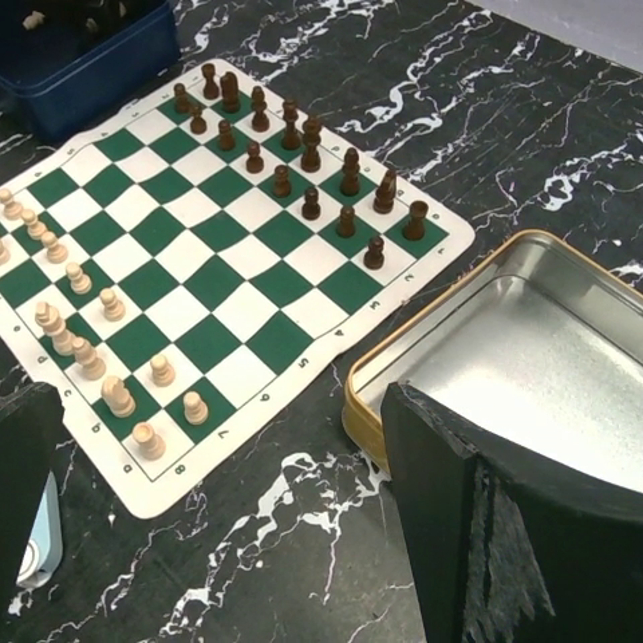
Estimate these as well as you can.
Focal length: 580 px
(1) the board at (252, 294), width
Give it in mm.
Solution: 329 mm
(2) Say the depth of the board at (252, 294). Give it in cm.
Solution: 44.4 cm
